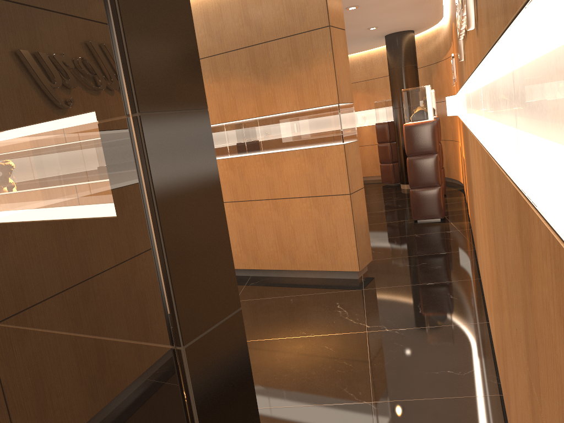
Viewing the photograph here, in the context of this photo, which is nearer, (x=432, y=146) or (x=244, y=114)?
(x=244, y=114)

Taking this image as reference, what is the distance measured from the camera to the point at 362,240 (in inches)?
207

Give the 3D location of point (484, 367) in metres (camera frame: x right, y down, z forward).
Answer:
(1.31, 1.01, 3.14)

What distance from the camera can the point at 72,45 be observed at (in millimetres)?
1465

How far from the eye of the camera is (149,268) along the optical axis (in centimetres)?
174

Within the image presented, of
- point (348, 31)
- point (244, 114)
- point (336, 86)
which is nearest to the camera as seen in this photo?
point (336, 86)

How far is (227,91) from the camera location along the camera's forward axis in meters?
5.46

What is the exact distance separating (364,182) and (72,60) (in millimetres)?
11856

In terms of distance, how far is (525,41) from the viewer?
97cm

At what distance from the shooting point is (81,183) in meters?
1.46

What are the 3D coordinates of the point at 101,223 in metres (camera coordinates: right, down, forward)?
(-0.56, 0.04, 1.52)

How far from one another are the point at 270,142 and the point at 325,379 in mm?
2818

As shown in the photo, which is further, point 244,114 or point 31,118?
point 244,114

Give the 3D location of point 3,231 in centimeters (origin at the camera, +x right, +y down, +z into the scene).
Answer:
(-68, 5, 119)

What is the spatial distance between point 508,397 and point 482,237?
141cm

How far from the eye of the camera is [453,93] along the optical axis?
9.68 m

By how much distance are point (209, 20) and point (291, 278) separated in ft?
9.91

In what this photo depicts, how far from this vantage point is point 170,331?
1.83 metres

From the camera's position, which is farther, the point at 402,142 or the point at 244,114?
the point at 402,142

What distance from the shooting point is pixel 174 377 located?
1825 millimetres

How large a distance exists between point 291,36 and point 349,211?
1.88 metres

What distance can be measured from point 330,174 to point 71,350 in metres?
3.94

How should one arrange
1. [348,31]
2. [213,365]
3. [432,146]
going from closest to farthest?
[213,365], [432,146], [348,31]
